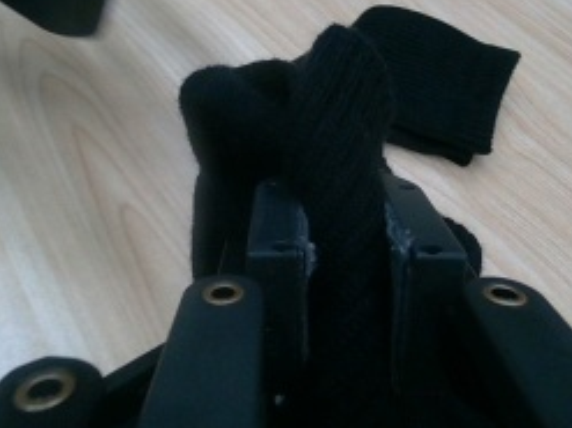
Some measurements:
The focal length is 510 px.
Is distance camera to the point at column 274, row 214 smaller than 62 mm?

no

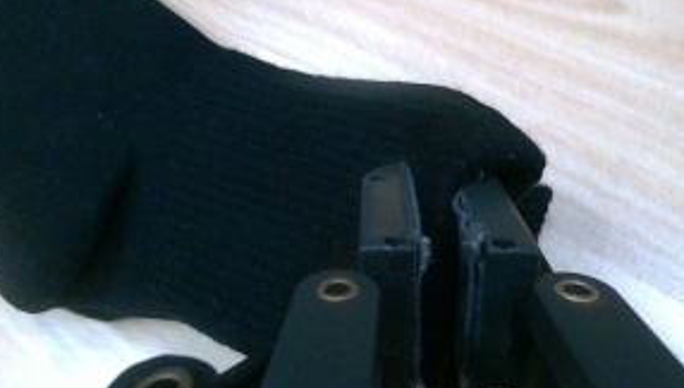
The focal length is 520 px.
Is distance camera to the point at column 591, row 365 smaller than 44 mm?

no

